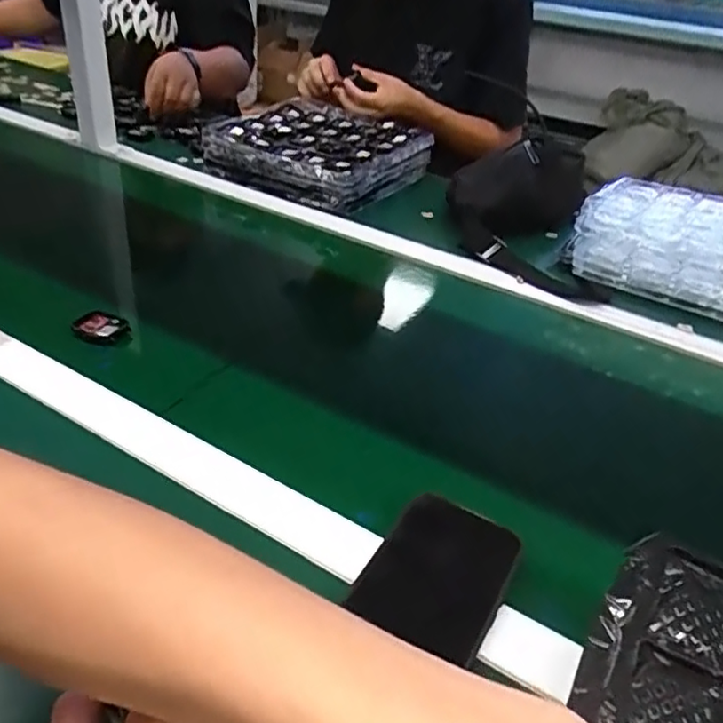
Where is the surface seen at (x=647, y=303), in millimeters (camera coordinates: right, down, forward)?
(329, -67, 715)

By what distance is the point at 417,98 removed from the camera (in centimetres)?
111.9

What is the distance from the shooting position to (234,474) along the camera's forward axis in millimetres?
445

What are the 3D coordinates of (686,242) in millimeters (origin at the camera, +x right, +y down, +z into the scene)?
(371, -137, 713)

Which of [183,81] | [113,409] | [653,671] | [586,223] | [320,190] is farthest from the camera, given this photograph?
[183,81]

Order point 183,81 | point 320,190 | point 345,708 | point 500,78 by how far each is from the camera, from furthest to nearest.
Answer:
point 500,78 → point 183,81 → point 320,190 → point 345,708

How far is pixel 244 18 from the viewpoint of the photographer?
1.241m

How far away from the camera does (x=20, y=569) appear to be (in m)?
0.201

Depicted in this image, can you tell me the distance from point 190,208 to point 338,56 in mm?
353

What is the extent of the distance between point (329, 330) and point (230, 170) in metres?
0.806

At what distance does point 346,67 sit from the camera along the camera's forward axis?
3.507 feet

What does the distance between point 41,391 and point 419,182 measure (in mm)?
745

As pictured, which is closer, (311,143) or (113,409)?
(113,409)

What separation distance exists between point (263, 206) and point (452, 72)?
1.820ft

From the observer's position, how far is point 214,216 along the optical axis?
1043mm

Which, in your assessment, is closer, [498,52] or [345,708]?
[345,708]

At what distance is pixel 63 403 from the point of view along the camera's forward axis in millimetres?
494

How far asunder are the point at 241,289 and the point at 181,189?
56.5 cm

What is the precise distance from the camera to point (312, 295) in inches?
61.90

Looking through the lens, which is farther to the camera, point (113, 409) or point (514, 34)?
point (514, 34)

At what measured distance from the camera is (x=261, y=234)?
41.05 inches

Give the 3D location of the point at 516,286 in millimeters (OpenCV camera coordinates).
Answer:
(187, -90, 751)

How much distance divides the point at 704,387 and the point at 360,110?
0.693 metres
